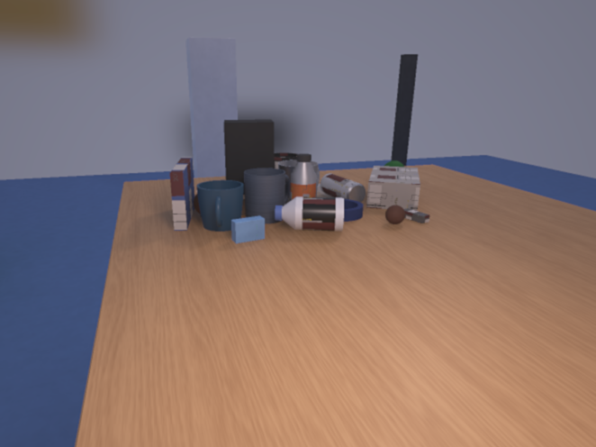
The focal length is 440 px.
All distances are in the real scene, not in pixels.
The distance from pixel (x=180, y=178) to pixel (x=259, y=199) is 0.16 meters.
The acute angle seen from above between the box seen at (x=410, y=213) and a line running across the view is 54 degrees.
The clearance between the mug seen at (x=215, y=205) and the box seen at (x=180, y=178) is 0.02 meters.
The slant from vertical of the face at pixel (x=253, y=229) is 0 degrees.
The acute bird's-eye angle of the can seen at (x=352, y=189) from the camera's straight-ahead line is 27 degrees.
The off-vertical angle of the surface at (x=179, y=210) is 0 degrees.
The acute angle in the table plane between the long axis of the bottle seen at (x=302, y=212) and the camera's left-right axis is 3 degrees.
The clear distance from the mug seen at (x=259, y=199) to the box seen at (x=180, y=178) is 0.11 meters.
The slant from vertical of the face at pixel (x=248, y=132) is 0 degrees.
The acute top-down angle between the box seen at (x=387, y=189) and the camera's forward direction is 12 degrees.
